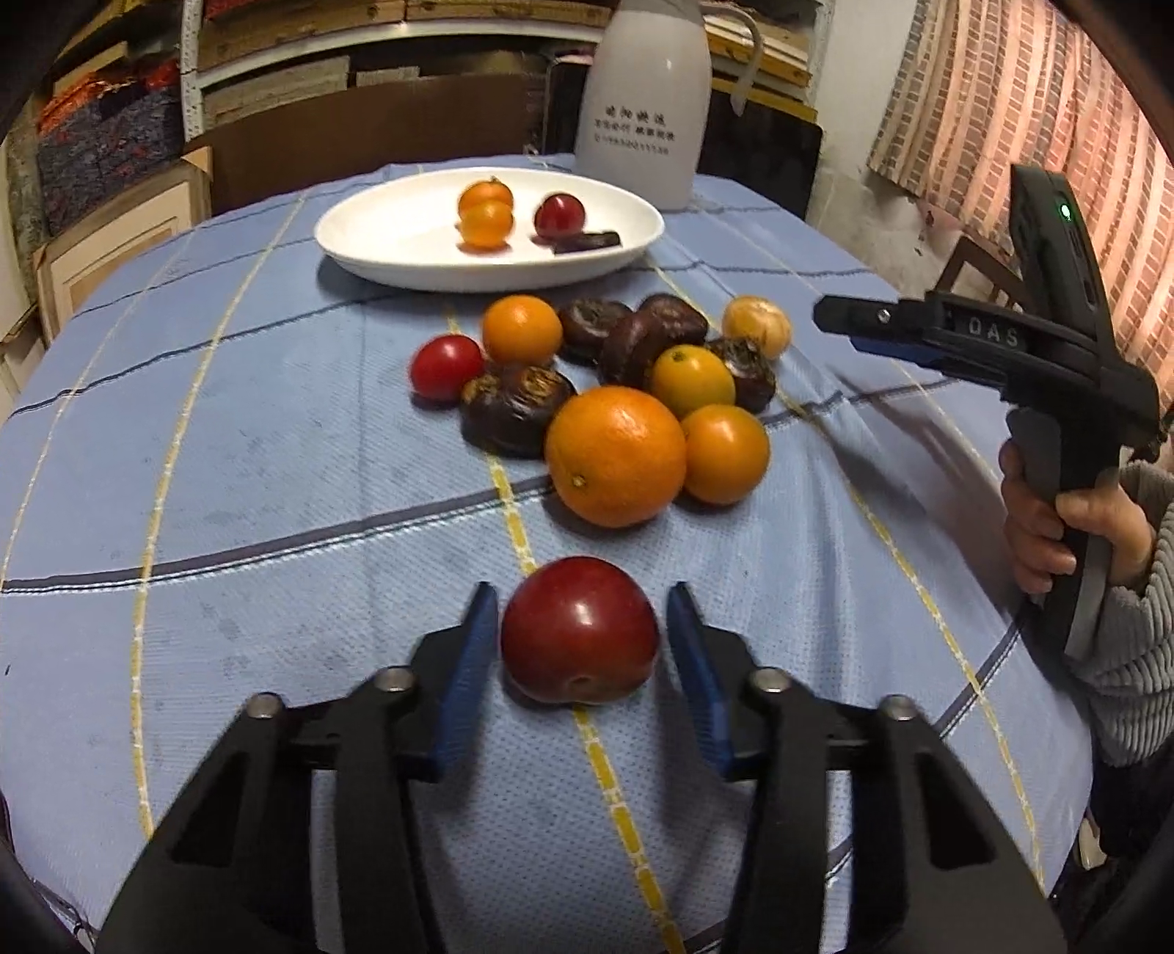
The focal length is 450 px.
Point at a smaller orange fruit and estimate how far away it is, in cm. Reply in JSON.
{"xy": [725, 454], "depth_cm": 14.9}
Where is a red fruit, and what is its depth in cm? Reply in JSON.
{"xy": [580, 630], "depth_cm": 10.1}
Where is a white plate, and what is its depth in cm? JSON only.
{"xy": [382, 243], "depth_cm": 28.2}
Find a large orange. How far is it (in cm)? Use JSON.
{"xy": [615, 456], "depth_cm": 13.1}
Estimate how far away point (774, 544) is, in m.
0.16
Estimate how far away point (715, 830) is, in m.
0.09
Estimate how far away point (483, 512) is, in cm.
15.7
